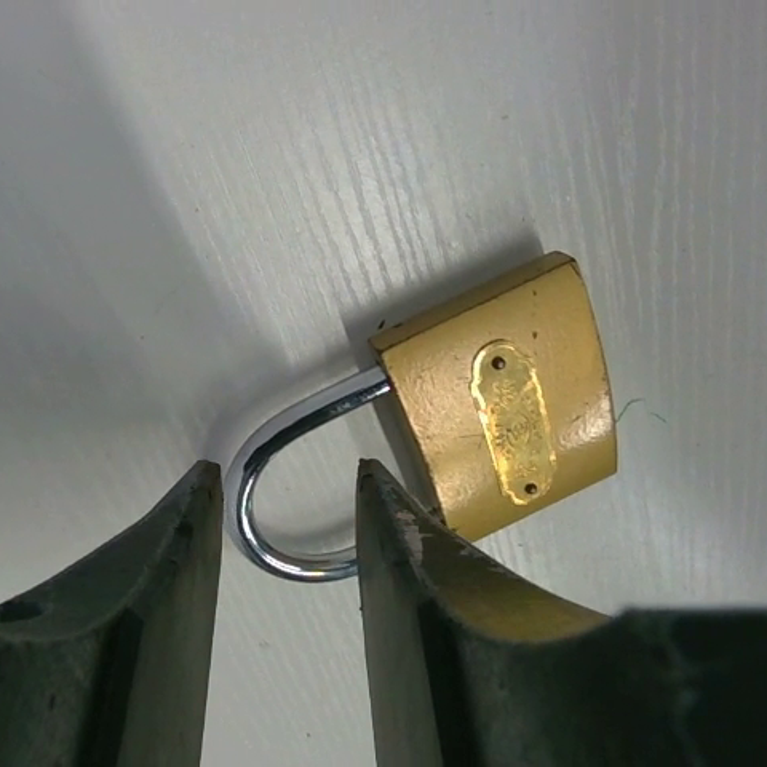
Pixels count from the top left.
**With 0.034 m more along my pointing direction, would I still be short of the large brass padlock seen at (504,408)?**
no

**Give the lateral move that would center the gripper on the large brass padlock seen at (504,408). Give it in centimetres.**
right: 5.1 cm

